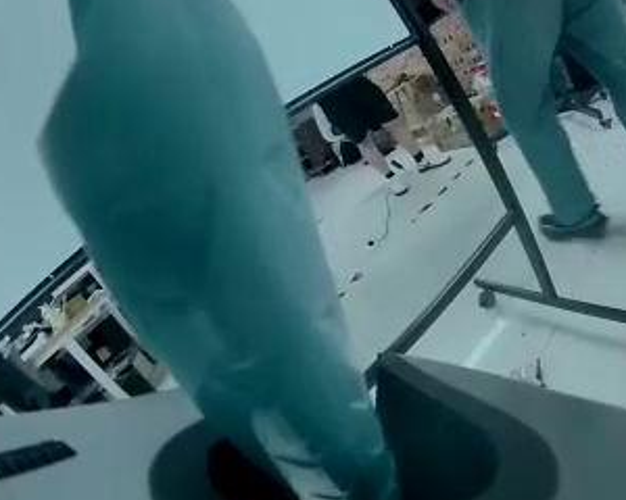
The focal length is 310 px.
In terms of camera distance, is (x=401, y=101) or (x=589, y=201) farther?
(x=401, y=101)

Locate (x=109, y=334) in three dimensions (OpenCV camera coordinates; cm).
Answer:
(-186.9, 81.5, 271.7)

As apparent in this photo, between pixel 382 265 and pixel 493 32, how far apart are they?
124.6 centimetres

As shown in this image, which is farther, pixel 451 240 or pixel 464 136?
pixel 464 136

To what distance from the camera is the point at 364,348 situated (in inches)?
47.54

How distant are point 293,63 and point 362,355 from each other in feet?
3.462

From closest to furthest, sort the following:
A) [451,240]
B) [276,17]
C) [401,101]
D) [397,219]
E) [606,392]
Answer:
[276,17] < [606,392] < [451,240] < [397,219] < [401,101]

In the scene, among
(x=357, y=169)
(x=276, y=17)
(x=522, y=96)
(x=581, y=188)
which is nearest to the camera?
(x=276, y=17)

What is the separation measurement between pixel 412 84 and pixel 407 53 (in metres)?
0.341

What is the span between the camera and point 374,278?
5.218ft

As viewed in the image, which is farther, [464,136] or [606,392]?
[464,136]

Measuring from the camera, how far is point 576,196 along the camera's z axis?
77.9 centimetres

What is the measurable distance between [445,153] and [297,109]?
7.813ft

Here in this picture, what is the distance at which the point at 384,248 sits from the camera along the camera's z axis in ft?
5.835

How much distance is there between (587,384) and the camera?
544 millimetres

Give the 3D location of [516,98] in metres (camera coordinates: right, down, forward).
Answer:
(0.526, -0.384, 0.646)

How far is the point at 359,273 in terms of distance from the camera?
173.6 cm

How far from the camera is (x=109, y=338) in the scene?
8.950 ft

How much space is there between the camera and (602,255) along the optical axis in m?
0.735

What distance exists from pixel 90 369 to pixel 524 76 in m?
2.493

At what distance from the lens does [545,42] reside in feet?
1.635

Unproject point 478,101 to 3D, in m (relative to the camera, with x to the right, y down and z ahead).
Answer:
(1.221, -1.090, 1.942)

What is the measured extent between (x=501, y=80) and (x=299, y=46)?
55.5 centimetres
